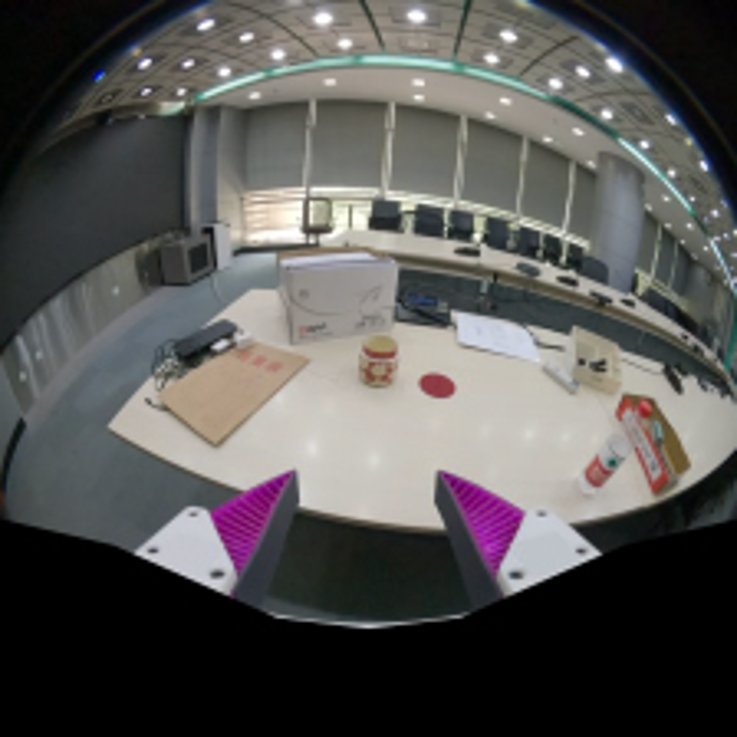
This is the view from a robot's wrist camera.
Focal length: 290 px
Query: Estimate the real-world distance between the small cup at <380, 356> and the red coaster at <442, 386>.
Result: Around 18.0 centimetres.
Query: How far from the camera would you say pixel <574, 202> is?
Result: About 427.7 centimetres.
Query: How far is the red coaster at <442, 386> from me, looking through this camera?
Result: Somewhere near 68.3 centimetres.
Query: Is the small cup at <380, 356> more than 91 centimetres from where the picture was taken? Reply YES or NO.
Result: NO
